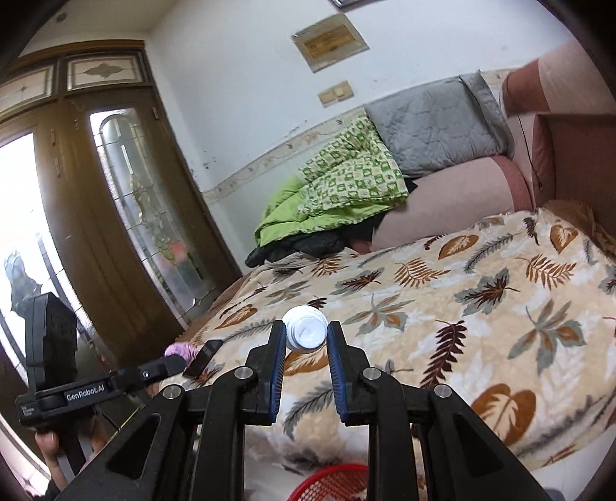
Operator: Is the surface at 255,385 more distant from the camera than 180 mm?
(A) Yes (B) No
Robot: B
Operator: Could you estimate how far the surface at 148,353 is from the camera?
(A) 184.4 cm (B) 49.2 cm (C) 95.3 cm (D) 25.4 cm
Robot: C
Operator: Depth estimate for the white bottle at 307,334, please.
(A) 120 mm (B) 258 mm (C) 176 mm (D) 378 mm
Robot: A
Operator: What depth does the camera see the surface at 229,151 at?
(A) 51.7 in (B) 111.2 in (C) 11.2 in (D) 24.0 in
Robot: A
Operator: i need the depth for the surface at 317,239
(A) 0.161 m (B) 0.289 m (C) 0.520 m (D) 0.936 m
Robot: D
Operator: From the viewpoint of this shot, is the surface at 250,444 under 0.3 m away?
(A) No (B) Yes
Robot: A
